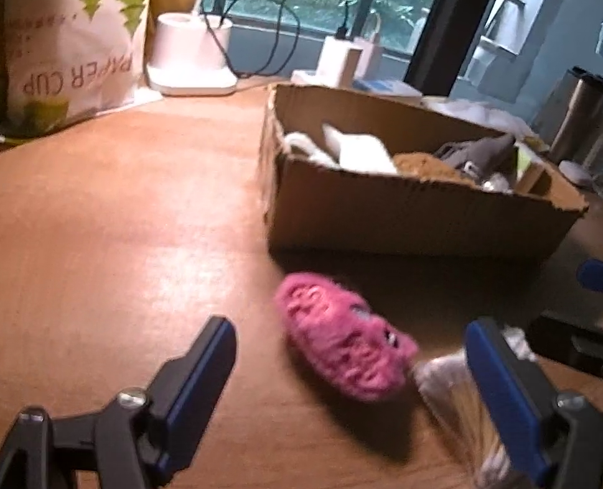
Distance, the pink plush toy at <345, 338> to the cardboard box at <413, 223>? Answer: 4.0 inches
Estimate the camera's range to the cardboard box at <413, 223>. Answer: 9.2 inches
From where this photo was taken, how far away is the spot at pixel <234, 215>? Answer: 10.1 inches
How far is the pink plush toy at <345, 338> from where the picture was taken? Answer: 6.5 inches
The spot at pixel <240, 159> is how far from the camera? Answer: 12.2 inches
Compare the depth of the spot at pixel <215, 278> and the spot at pixel <325, 346>; which is closer to the camera? Answer: The spot at pixel <325, 346>
